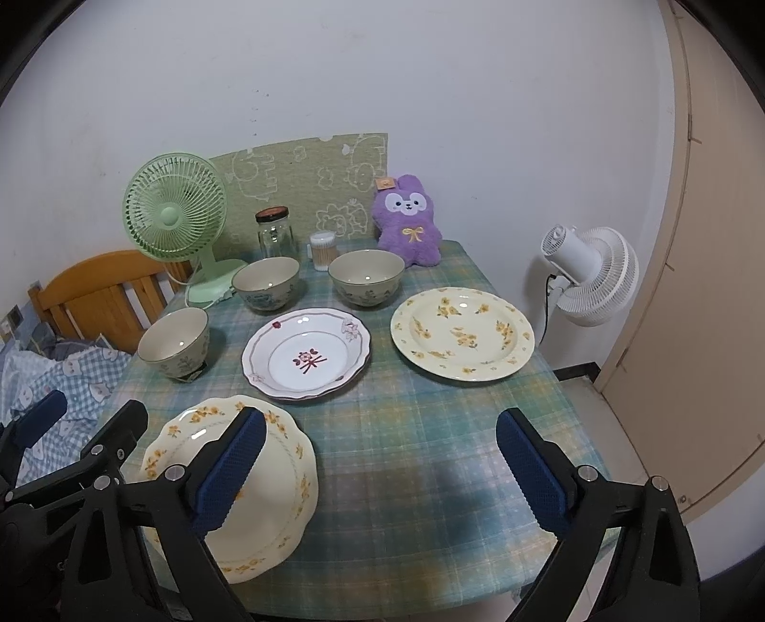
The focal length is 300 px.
What does the purple plush toy measure across?
A. 5.9 cm B. 47.8 cm C. 11.9 cm D. 23.8 cm
C. 11.9 cm
What's the range from the camera to the purple plush toy?
A. 13.8 cm B. 28.3 cm C. 58.4 cm D. 6.7 cm
C. 58.4 cm
